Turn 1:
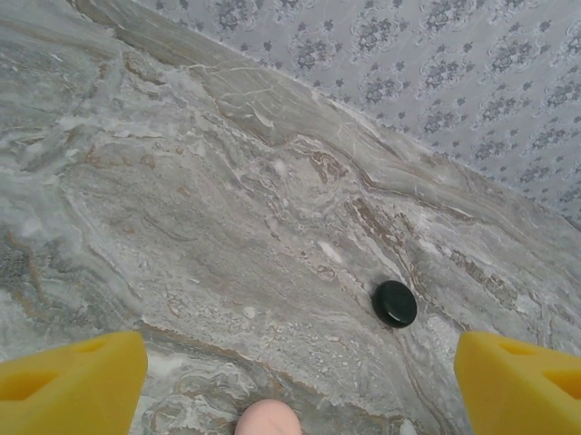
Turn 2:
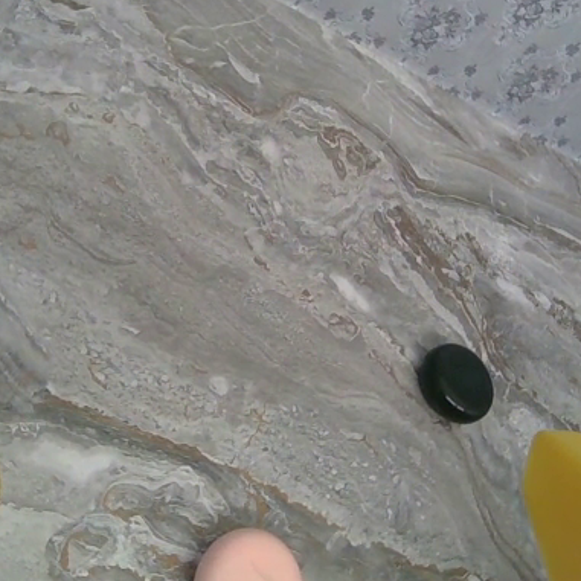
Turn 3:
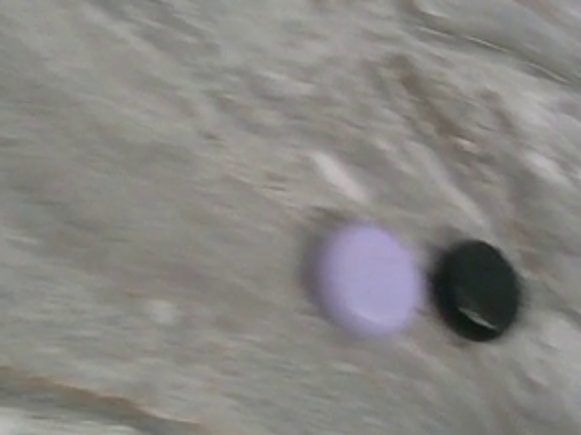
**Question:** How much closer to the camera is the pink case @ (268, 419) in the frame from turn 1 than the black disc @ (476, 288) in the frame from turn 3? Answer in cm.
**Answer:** 10.2

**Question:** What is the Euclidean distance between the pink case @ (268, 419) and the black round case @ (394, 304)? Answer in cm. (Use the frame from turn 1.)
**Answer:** 17.0

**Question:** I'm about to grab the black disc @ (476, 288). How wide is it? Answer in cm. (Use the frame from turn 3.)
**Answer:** 4.6

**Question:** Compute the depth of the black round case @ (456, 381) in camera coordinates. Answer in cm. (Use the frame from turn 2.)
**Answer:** 35.9

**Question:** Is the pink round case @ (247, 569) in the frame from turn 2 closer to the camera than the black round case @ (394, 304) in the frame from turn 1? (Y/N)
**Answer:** Y.

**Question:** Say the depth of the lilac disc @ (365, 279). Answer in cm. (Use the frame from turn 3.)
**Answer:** 32.0

